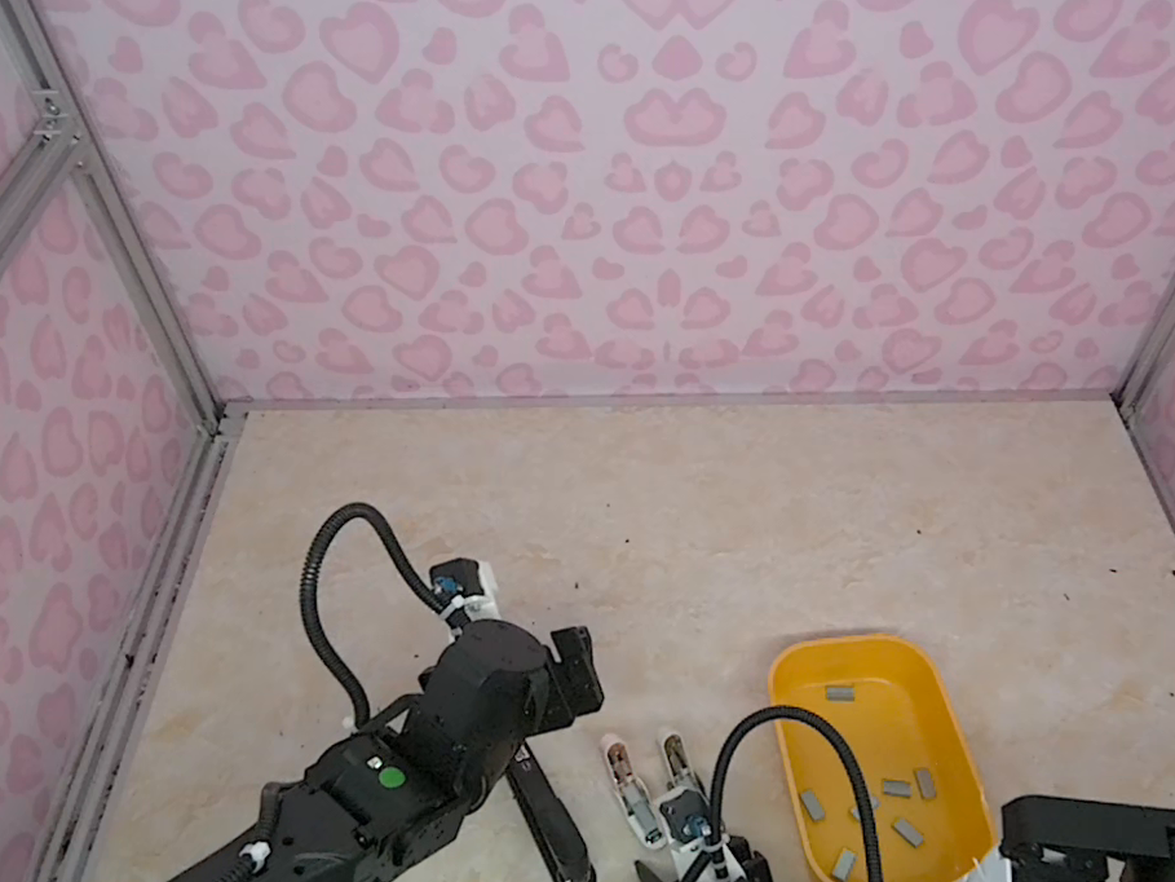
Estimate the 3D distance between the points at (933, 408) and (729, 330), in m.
0.29
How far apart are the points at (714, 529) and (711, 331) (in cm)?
25.3
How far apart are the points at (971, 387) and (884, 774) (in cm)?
57.2
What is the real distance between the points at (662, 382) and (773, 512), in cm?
24.2
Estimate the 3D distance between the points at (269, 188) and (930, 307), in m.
0.77
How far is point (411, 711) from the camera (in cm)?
61.8
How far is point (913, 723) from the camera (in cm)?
95.1
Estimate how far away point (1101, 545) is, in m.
1.10
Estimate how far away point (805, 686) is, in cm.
96.3
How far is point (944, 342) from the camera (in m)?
1.21
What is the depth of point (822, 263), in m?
1.12
